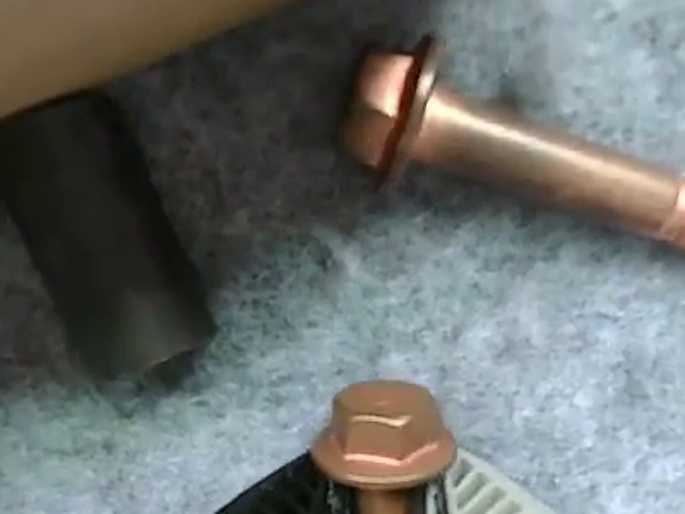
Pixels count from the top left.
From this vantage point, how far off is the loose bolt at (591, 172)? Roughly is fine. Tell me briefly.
Somewhere near 0.09 metres.
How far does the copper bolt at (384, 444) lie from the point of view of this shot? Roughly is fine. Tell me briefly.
0.10 metres from the camera.
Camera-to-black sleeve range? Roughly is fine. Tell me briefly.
Looks like 0.09 metres.
